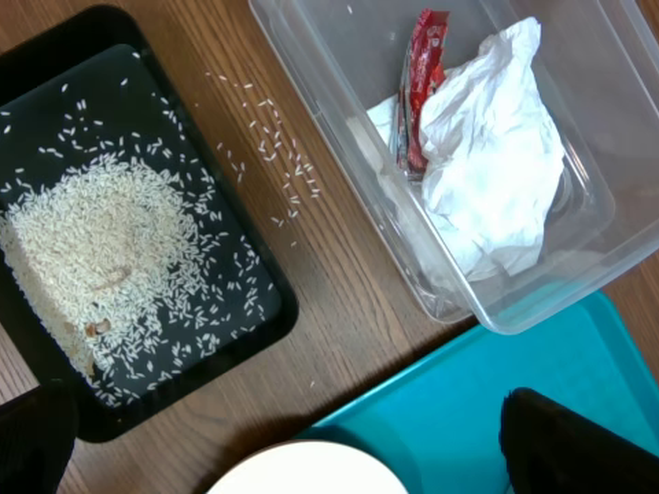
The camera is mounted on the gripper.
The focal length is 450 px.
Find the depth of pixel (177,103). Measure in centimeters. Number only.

34.0

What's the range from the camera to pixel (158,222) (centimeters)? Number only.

34.0

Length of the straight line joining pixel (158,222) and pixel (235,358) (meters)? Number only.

0.123

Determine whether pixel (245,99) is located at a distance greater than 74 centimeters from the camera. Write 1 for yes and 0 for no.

0

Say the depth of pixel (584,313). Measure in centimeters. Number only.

40.2

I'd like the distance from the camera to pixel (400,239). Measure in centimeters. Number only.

36.9

